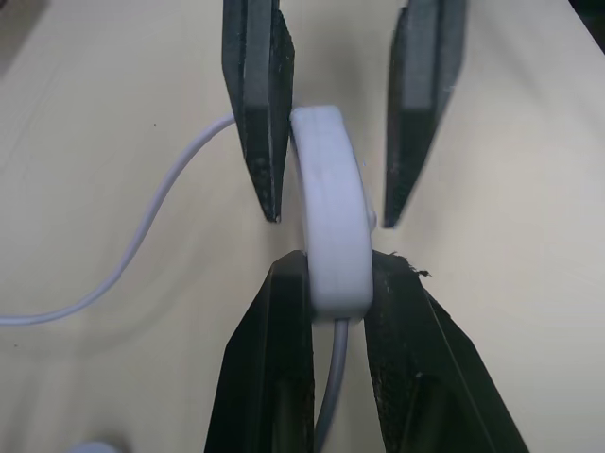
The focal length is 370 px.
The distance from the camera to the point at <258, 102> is 0.08 m.
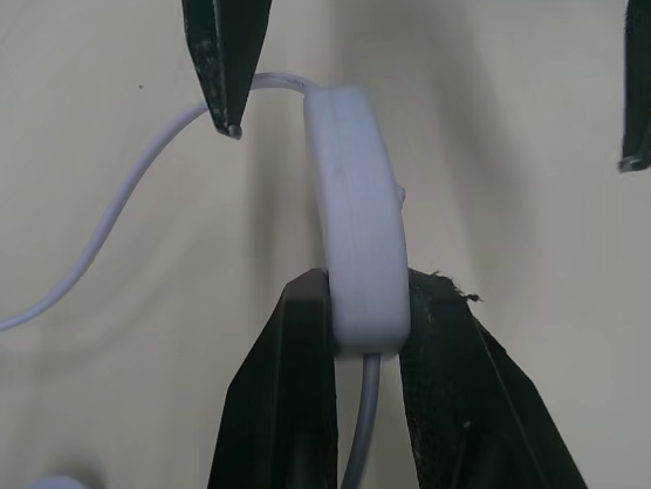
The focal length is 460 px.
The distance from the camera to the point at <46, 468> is 0.15 m.
